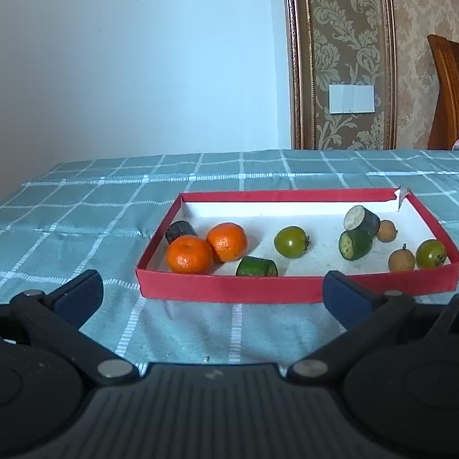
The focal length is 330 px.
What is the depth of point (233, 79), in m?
0.94
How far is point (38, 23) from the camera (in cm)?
78.7
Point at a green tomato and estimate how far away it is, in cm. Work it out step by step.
Pixel: (290, 240)
Edges: (280, 230), (303, 253)
Size in pixels = sqrt((303 - 280)^2 + (253 - 230)^2) = 33 px
Real size: about 3.4 cm
Distance = focal length * real size / size in pixels = 330 * 3.4 / 33 = 34.0 cm
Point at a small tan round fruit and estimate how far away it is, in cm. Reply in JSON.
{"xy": [387, 232], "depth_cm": 34.1}
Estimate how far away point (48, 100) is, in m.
0.87
